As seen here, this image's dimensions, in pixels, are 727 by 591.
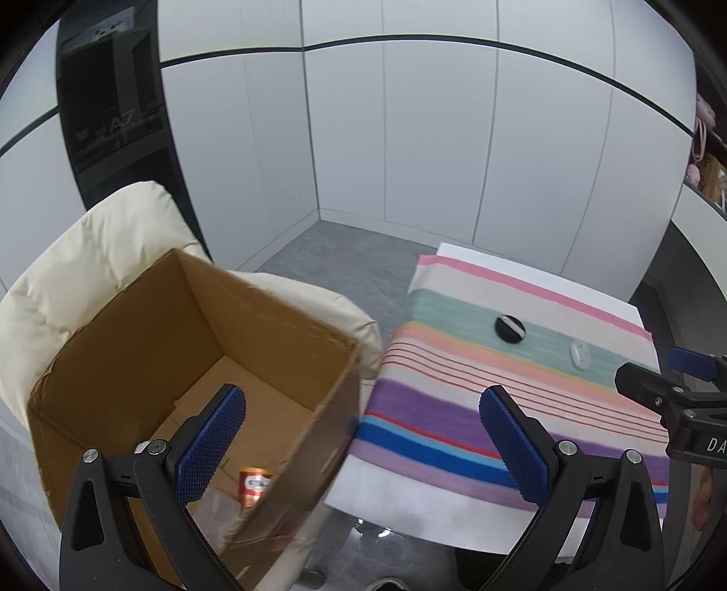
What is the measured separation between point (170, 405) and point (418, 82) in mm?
1301

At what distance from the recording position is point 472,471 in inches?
10.48

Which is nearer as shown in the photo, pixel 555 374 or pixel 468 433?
pixel 468 433

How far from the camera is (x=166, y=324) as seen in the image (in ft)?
1.008

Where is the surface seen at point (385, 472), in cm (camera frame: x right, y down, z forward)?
(2.6, 18.7, 27.5)

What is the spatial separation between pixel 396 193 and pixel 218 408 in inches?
53.10

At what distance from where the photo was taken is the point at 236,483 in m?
0.289

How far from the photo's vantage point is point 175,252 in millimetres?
285

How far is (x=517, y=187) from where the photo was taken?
95.7 cm

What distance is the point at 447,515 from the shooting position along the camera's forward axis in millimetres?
233

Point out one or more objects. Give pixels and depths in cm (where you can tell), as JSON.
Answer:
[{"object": "small red-and-gold can", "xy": [256, 487]}, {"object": "open brown cardboard box", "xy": [136, 346], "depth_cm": 26.9}, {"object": "cream padded chair", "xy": [91, 241]}]

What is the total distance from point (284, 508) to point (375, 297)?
3.313 ft

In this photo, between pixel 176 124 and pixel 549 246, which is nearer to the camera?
pixel 176 124

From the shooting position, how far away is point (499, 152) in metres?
0.900

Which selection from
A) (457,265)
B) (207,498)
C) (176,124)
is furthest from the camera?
(176,124)

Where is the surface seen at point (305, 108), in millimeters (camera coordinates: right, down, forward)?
(-287, -1004, 1134)

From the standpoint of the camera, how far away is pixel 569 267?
3.395 feet

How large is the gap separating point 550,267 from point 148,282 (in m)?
1.428
